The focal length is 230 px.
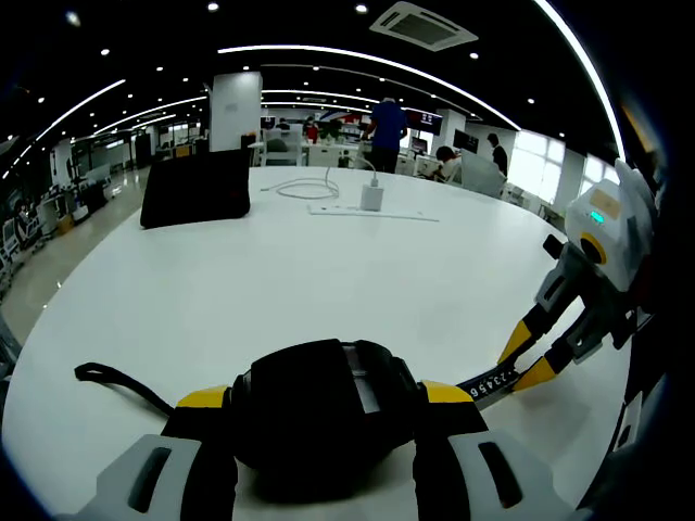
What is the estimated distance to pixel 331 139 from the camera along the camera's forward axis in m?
3.233

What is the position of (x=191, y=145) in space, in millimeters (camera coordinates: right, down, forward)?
(-3579, -3278, 4359)

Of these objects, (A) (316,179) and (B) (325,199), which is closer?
(B) (325,199)

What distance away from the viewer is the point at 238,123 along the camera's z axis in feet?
14.311

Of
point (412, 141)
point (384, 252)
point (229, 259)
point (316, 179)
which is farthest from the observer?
point (412, 141)

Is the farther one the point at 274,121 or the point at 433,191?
the point at 274,121

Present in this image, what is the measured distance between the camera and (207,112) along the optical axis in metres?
4.062

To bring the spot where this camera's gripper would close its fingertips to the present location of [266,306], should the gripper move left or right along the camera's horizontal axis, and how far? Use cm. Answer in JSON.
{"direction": "left", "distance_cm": 6.7}

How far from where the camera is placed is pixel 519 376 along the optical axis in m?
0.141

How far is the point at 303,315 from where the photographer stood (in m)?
0.209

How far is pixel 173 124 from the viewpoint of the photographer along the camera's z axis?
3.931 meters

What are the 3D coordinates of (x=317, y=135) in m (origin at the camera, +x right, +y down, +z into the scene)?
(-0.260, -2.319, 3.310)

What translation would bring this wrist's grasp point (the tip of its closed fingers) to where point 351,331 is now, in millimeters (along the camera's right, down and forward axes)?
(12, -10, 82)

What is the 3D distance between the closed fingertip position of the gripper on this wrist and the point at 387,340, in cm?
8.8

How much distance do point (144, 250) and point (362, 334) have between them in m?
0.343

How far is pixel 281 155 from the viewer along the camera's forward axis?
2.620 meters

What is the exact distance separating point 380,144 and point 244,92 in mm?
4220

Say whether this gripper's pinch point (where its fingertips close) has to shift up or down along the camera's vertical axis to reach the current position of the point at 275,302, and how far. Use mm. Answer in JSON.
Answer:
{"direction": "up", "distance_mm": 33}

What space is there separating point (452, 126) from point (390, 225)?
22.828 feet

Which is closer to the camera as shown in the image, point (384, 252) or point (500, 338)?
point (500, 338)

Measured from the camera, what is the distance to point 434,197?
2.346ft

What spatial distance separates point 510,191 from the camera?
3934 millimetres

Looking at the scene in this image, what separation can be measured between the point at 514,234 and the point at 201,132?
6.390 metres

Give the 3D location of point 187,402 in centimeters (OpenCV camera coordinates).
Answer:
(-6.3, 5.5, 7.4)

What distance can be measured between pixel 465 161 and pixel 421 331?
1496 mm

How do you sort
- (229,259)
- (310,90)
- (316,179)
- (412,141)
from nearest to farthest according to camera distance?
(229,259) → (316,179) → (412,141) → (310,90)

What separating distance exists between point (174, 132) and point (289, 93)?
128.23 inches
